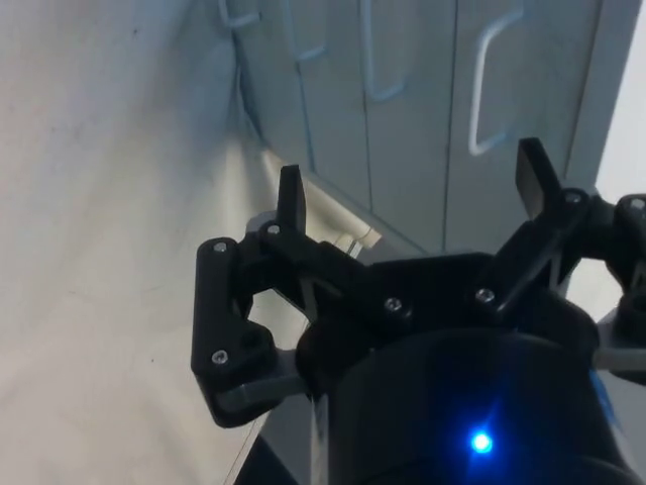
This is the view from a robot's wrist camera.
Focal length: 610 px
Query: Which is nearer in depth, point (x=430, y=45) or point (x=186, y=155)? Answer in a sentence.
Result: Point (x=430, y=45) is nearer.
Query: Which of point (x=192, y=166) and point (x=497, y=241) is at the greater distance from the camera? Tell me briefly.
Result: point (x=192, y=166)
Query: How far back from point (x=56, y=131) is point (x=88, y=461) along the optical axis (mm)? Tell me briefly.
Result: By about 211 mm.
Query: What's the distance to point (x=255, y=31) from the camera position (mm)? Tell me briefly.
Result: 481 mm from the camera.
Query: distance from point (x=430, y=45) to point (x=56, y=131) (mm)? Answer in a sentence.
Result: My estimate is 291 mm.
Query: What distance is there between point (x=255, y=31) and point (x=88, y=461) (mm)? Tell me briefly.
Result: About 489 mm, straight-line.
